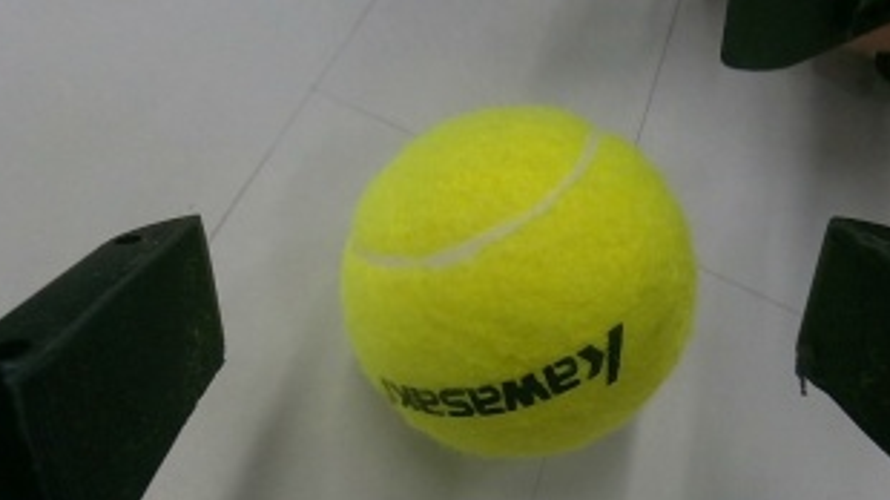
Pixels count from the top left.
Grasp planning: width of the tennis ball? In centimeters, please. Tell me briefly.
In reality, the tennis ball is 6.0 cm wide.
